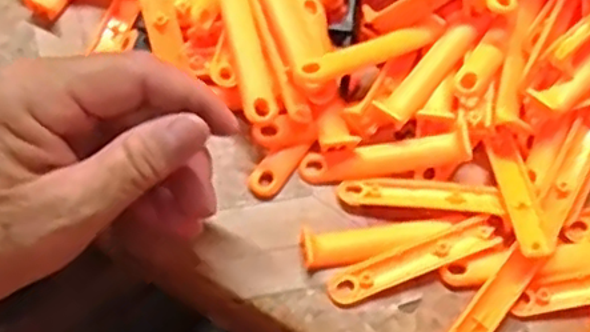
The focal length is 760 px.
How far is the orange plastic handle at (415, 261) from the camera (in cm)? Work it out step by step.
Edges: (328, 296), (498, 226)
Real span ≈ 7.9 cm
Span in pixels = √((498 - 328)² + (296 - 226)²) = 184 px
Depth = focal length · real span / span in pixels = 760 · 7.9 / 184 = 32.6 cm
